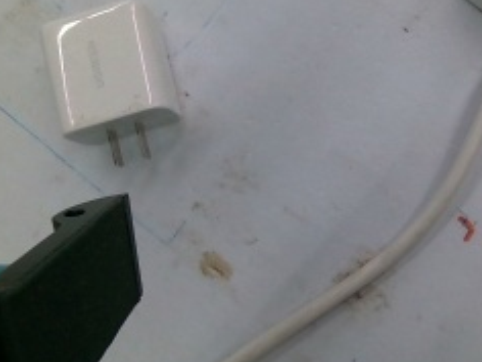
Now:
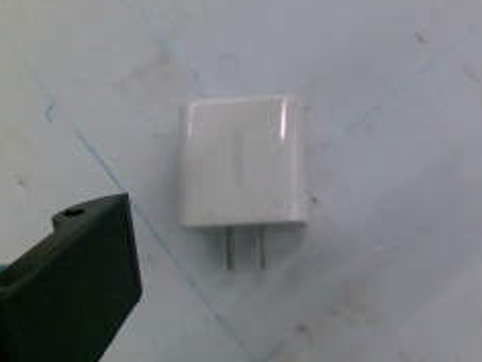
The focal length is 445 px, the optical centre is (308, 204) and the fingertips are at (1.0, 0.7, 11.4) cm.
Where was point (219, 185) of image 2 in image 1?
[84, 91]
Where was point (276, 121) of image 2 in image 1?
[124, 25]
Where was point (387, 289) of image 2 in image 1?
[263, 156]
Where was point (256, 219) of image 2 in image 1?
[121, 113]
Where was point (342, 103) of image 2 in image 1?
[194, 2]
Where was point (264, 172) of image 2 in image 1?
[120, 71]
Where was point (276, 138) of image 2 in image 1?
[126, 39]
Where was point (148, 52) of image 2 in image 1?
out of view
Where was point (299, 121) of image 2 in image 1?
[145, 21]
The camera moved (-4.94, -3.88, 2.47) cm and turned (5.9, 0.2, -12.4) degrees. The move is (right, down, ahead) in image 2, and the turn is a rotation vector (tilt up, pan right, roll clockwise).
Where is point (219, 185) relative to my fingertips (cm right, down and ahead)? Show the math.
Match in image 1: (84, 91)
Lens distortion: small
With the camera's turn undone = (84, 91) rotated by (-5.9, -0.2, 12.4) degrees = (112, 94)
Parallax in x = 112 − 219 = -107 px
Pixels from centre = 112 − 308 = -196 px
Depth = (focal length × move right − pixels from centre × move ahead) ÷ parallax = (445 × (-4.94) − (-196) × 2.47) ÷ (-107) = (-2198.3 − (-484.12)) ÷ (-107) = -1714.18 ÷ (-107) = 16.0 cm
Right of the camera = (x − centre x) × depth ÷ focal length = (219 − 308) × 16.0 ÷ 445 = -3.2 cm
Down from the camera = (y − centre y) × depth ÷ focal length = (185 − 204) × 16.0 ÷ 445 = -0.7 cm
Offset = (right, down, depth) − fingertips = (-3.2, -0.7, 16.0) − (1.0, 0.7, 11.4) = (-4.2, -1.4, 4.6) cm
Between the fingers? no
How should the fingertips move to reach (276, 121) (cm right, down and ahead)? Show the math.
Match in image 1: (124, 25)
Lens distortion: small
With the camera's turn undone = (124, 25) rotated by (-5.9, -0.2, 12.4) degrees = (166, 42)
Parallax in x = 166 − 276 = -110 px
Pixels from centre = 166 − 308 = -142 px
Depth = (focal length × move right − pixels from centre × move ahead) ÷ parallax = (445 × (-4.94) − (-142) × 2.47) ÷ (-110) = (-2198.3 − (-350.74)) ÷ (-110) = -1847.56 ÷ (-110) = 16.8 cm
Right of the camera = (x − centre x) × depth ÷ focal length = (276 − 308) × 16.8 ÷ 445 = -1.2 cm
Down from the camera = (y − centre y) × depth ÷ focal length = (121 − 204) × 16.8 ÷ 445 = -3.1 cm
Offset = (right, down, depth) − fingertips = (-1.2, -3.1, 16.8) − (1.0, 0.7, 11.4) = (-2.2, -3.8, 5.4) cm
Between the fingers? no
